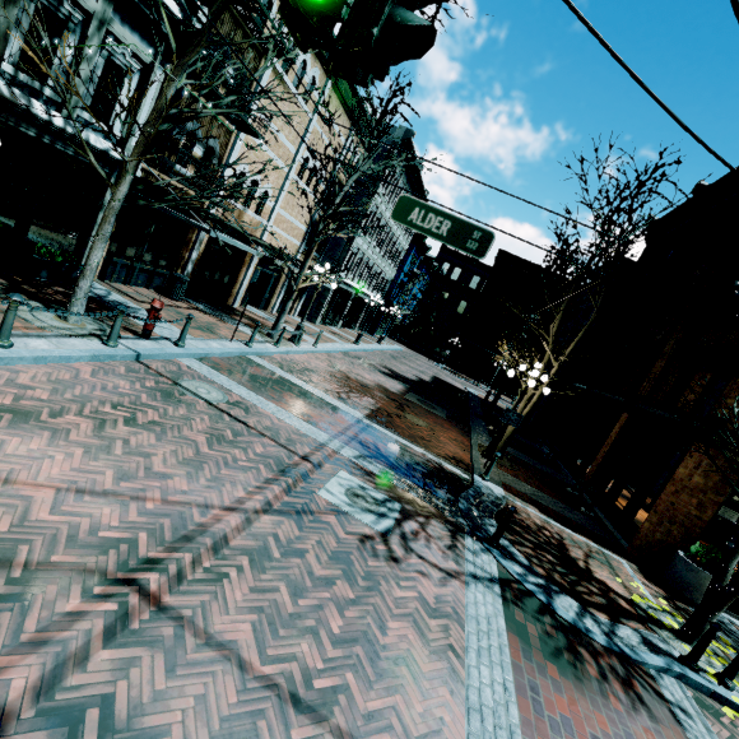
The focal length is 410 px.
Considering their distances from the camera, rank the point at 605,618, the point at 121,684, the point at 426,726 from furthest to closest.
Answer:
the point at 605,618 > the point at 426,726 > the point at 121,684

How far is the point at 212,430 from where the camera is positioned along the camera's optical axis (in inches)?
281

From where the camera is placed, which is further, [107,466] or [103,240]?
[103,240]

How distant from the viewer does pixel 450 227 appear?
21.7 ft

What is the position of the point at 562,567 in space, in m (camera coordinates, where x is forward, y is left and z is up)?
(8.38, -3.97, -4.08)

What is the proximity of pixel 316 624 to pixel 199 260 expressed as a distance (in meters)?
15.5

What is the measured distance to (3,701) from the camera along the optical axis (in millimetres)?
2545

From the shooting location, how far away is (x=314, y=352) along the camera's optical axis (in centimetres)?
1834

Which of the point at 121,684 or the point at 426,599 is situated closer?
the point at 121,684

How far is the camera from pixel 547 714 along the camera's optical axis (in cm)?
449

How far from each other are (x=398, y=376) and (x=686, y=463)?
48.6ft

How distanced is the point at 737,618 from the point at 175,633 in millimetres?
13293

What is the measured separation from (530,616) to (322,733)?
4187mm

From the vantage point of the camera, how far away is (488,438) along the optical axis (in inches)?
691

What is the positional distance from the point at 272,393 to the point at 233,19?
11.5 metres

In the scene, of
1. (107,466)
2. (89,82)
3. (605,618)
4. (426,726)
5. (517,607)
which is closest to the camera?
(426,726)

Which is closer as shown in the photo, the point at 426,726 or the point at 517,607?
the point at 426,726

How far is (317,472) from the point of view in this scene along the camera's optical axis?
7.49 metres

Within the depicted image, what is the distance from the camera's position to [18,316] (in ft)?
24.6

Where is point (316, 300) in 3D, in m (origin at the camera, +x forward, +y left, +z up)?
(27.70, 3.59, 4.70)

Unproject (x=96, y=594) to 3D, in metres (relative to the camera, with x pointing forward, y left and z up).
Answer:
(3.45, 2.31, -1.90)

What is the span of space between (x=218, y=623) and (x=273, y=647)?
21.5 inches

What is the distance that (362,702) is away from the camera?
363 centimetres
